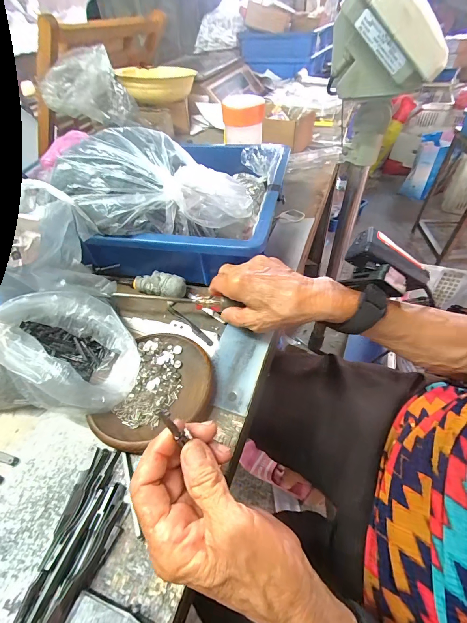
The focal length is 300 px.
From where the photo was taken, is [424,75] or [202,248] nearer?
[202,248]

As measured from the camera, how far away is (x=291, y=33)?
1.03m

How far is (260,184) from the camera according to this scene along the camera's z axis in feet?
1.59

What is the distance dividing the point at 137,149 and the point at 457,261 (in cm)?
139.2

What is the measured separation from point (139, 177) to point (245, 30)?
1.14m

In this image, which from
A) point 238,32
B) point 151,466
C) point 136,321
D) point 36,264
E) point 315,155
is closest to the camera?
point 151,466

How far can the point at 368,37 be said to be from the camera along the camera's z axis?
1.233 ft

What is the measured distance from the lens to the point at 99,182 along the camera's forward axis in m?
0.32

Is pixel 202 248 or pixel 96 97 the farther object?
pixel 96 97

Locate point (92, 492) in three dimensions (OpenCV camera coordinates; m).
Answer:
(-0.105, 0.135, 0.224)

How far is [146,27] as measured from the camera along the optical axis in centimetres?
90.4

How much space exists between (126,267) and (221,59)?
1180mm

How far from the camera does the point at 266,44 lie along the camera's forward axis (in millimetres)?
1081

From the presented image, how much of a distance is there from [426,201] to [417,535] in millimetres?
1890

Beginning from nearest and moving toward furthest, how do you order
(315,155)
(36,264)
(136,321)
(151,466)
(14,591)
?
(151,466), (14,591), (36,264), (136,321), (315,155)

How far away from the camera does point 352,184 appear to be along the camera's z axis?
64.1cm

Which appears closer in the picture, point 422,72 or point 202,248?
point 202,248

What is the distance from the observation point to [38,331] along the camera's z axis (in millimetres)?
294

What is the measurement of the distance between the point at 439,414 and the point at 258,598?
0.26 m

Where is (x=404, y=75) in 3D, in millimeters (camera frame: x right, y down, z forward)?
(219, -302, 384)

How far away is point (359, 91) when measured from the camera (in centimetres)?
43.4

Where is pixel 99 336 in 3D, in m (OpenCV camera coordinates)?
(-0.133, 0.024, 0.297)

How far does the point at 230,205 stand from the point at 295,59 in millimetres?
1119
